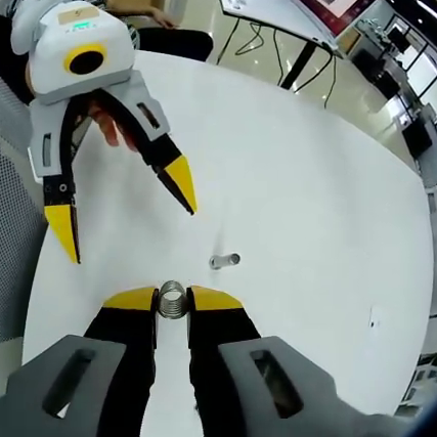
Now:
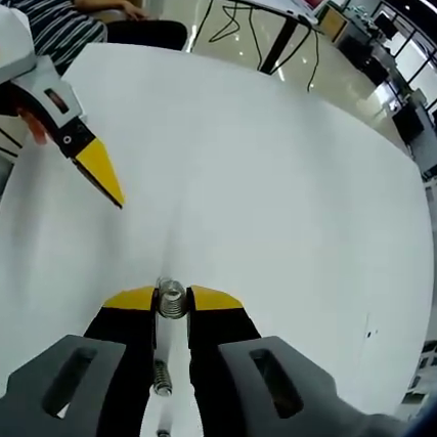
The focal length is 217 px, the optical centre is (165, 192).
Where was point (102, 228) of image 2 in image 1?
[166, 218]
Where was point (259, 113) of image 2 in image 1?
[288, 129]
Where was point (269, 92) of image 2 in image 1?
[296, 111]
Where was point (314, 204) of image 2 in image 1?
[330, 209]
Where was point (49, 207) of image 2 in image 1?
[116, 197]
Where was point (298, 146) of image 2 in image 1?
[318, 160]
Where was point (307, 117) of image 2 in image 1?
[326, 135]
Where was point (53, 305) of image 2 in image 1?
[117, 285]
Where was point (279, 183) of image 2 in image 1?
[304, 190]
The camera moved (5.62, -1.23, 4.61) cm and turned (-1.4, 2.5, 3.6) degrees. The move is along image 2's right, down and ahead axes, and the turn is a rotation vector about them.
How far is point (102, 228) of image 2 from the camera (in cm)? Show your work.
Match in image 1: (166, 218)
Lens distortion: small
Without the rotation = (166, 218) rotated by (1.4, -2.5, -3.6) degrees = (158, 213)
Disparity in x = 158 − 102 = 56 px
Pixels from centre = 158 − 165 = -7 px
Depth = (focal length × move right − pixels from centre × move ahead) ÷ disparity = (217 × 5.62 − (-7) × 4.61) ÷ 56 = (1219.54 − (-32.27)) ÷ 56 = 1251.81 ÷ 56 = 22.4 cm
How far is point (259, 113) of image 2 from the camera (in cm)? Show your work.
Match in image 1: (288, 129)
Lens distortion: too large to triangulate
Depth ≈ 30.8 cm
